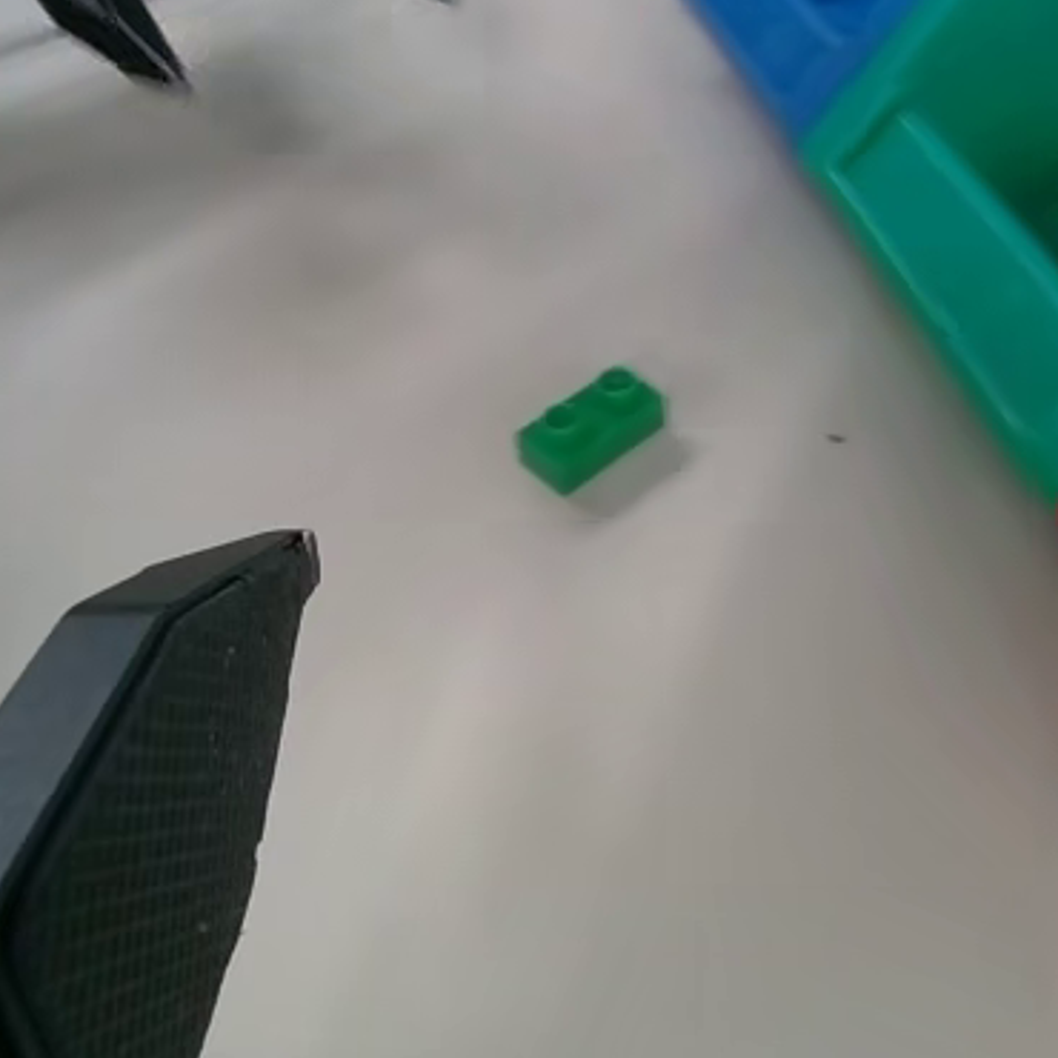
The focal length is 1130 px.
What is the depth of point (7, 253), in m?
0.308
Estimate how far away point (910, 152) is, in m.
0.238
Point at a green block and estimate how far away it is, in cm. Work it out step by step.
Location: (613, 416)
Opposite edges: (532, 471), (651, 386)
Size in pixels = sqrt((651 - 532)**2 + (471 - 386)**2) = 146 px
True size ~ 3.2 cm
Distance from the camera = focal length * true size / size in pixels = 1130 * 3.2 / 146 = 24.8 cm
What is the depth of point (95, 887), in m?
0.061
